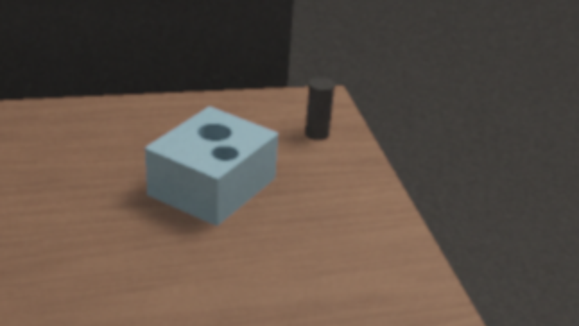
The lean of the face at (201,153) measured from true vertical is 89 degrees.
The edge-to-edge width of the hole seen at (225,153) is 2.7 cm.
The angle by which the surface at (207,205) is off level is 90 degrees.
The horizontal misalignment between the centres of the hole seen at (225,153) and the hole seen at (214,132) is 3.9 cm.
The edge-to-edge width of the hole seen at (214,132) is 3.4 cm.
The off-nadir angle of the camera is 57 degrees.
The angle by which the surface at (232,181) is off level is 89 degrees.
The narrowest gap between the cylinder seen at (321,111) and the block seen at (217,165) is 9.0 cm.
